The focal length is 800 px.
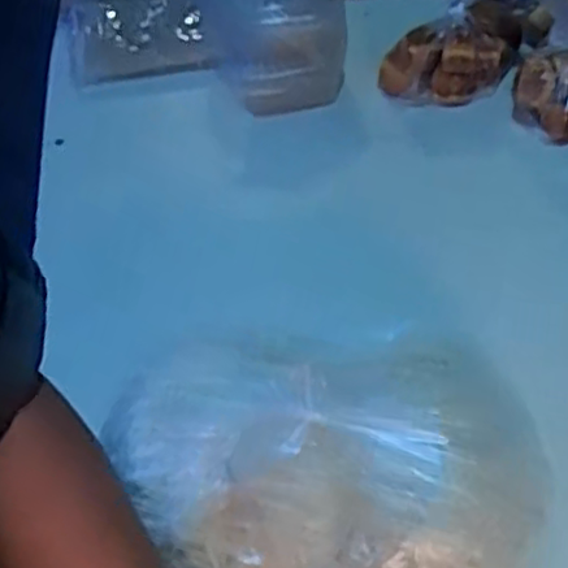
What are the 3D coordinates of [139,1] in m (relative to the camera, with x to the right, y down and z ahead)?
(-0.190, -0.377, 1.094)

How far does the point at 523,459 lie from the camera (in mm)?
535

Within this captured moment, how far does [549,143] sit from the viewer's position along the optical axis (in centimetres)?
88.3

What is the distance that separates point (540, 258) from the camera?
2.757ft

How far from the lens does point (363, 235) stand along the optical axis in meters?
0.898

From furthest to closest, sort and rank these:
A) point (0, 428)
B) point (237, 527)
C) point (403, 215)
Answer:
point (403, 215), point (237, 527), point (0, 428)

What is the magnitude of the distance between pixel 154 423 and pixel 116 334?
1.038 feet

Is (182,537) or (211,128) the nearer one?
(182,537)

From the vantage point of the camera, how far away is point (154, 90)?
102.8 cm

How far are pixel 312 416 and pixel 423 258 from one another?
383 millimetres

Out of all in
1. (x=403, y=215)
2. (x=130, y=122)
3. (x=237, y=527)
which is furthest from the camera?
(x=130, y=122)

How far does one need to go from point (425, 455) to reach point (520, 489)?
0.251 ft

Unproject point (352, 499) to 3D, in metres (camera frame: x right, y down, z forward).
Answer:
(0.044, 0.135, 0.499)

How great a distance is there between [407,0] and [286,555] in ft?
2.732

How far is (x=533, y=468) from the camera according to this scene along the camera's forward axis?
21.39 inches

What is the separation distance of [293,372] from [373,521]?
111 millimetres

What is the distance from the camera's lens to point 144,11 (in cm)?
107.1

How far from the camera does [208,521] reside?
0.505 metres

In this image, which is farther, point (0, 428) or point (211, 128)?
point (211, 128)

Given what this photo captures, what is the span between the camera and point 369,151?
93.1 cm

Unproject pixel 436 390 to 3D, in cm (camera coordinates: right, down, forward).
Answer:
(10.6, 7.4, 54.6)

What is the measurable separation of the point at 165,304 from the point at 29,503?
0.478 m

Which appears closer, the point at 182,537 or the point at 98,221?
the point at 182,537
